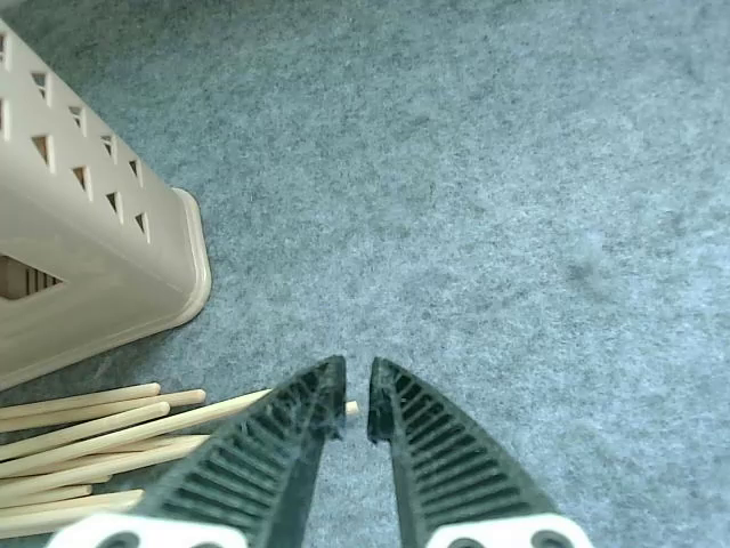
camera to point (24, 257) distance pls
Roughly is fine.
about 16 cm
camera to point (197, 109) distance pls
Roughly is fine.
about 28 cm
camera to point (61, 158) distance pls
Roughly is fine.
about 16 cm
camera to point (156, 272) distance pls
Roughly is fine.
about 20 cm
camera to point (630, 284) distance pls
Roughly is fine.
about 20 cm
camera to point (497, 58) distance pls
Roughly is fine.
about 25 cm
